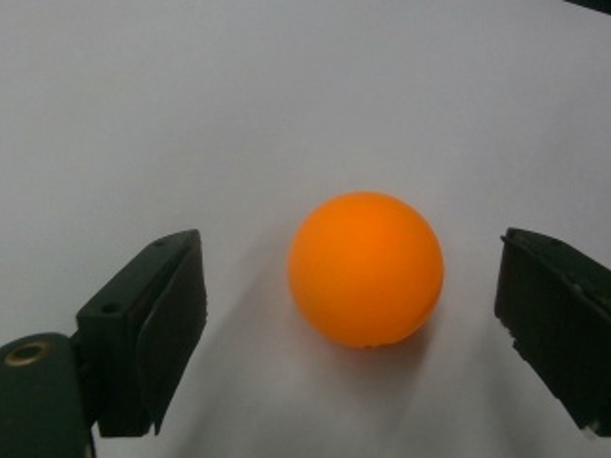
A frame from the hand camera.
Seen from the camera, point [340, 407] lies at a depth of 10.6 cm.
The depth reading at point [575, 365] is 7.0 cm.
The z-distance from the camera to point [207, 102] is 17.2 cm.
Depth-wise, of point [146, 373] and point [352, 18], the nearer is point [146, 373].
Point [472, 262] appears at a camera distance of 13.5 cm.
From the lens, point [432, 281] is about 9.6 cm away.
